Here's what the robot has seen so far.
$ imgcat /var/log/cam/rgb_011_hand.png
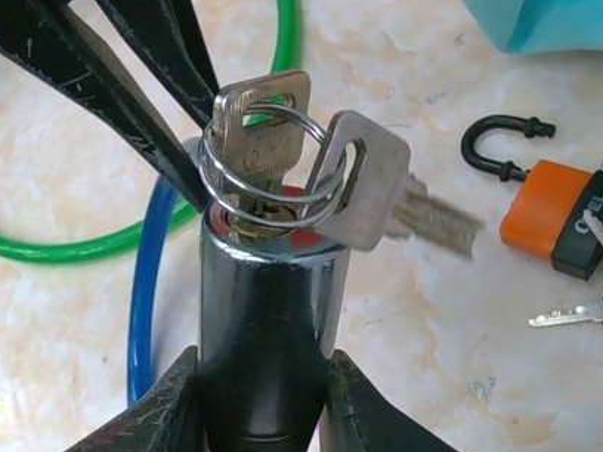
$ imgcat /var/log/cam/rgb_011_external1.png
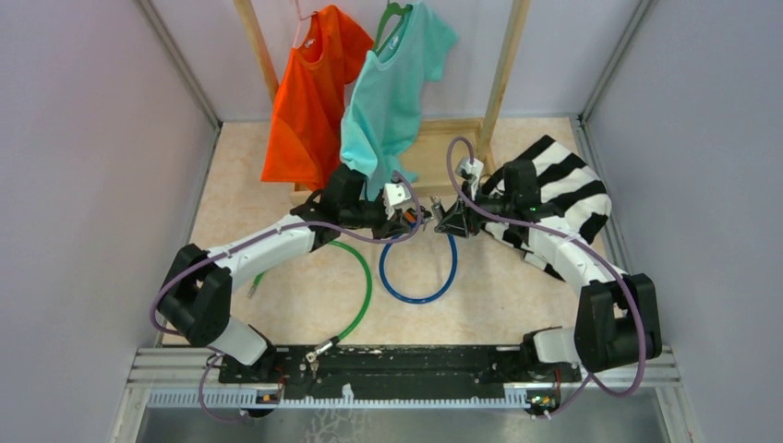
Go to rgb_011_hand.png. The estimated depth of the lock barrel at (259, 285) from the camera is 99 mm.
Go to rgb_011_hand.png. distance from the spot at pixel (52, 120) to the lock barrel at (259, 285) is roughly 391 mm
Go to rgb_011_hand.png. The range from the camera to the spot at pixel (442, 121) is 340 mm.
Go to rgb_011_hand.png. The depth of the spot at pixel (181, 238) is 367 mm.
